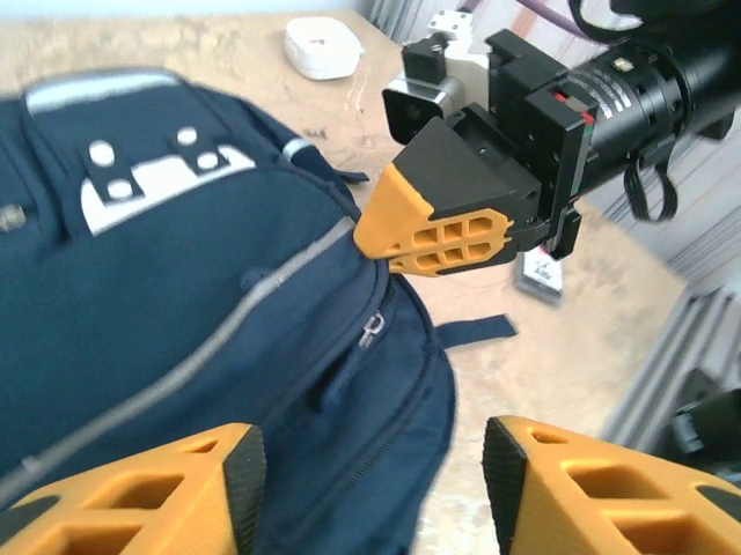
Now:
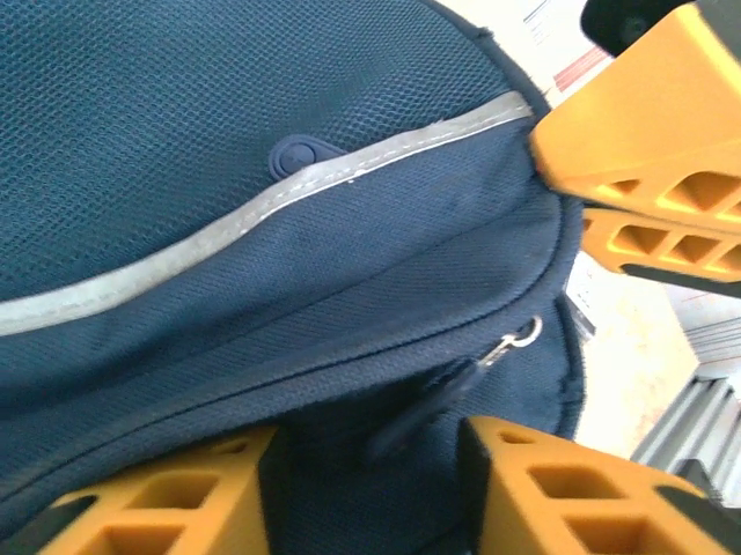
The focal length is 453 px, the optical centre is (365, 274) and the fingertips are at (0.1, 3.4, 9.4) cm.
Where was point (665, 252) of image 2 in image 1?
[445, 260]
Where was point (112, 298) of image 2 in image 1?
[183, 380]
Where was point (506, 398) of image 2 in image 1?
[387, 365]
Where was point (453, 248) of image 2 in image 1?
[332, 298]
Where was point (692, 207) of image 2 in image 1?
[433, 242]
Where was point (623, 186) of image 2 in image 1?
[396, 247]
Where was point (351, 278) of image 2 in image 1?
[291, 328]
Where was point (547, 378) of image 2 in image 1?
[410, 347]
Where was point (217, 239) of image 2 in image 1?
[226, 331]
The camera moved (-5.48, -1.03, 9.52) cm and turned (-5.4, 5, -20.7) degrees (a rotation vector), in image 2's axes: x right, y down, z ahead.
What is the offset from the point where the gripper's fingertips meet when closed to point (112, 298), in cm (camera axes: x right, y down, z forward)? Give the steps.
Match in image 1: (183, 380)
Lens distortion: small
With the camera's turn undone = (183, 380) rotated by (5.4, -5, 20.7) degrees = (119, 260)
Parallax in y = 260 - 298 = -38 px
Pixels from centre = 260 - 274 = -14 px
Depth = (focal length * move down - pixels from centre * move ahead) / parallax = (453 * (-1.03) - (-14) * 9.52) / (-38) = (-466.59 - (-133.28)) / (-38) = -333.31 / (-38) = 8.8 cm
Right of the camera = (x - centre x) * depth / focal length = (112 - 365) * 8.8 / 453 = -4.9 cm
Down from the camera = (y - centre y) * depth / focal length = (298 - 274) * 8.8 / 453 = 0.5 cm
Offset = (right, down, depth) - fingertips = (-4.9, 0.5, 8.8) - (0.1, 3.4, 9.4) = (-5.0, -2.9, -0.6) cm
Between the fingers? no
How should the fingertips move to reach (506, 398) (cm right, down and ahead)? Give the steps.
Match in image 1: (387, 365)
Lens distortion: small
With the camera's turn undone = (387, 365) rotated by (5.4, -5, 20.7) degrees = (323, 317)
Parallax in x = 323 - 506 = -183 px
Pixels from centre = 323 - 365 = -42 px
Depth = (focal length * move right - pixels from centre * move ahead) / parallax = (453 * (-5.48) - (-42) * 9.52) / (-183) = (-2482.44 - (-399.84)) / (-183) = -2082.6 / (-183) = 11.4 cm
Right of the camera = (x - centre x) * depth / focal length = (506 - 365) * 11.4 / 453 = 3.5 cm
Down from the camera = (y - centre y) * depth / focal length = (398 - 274) * 11.4 / 453 = 3.1 cm
Offset = (right, down, depth) - fingertips = (3.5, 3.1, 11.4) - (0.1, 3.4, 9.4) = (3.4, -0.3, 2.0) cm
Between the fingers? no
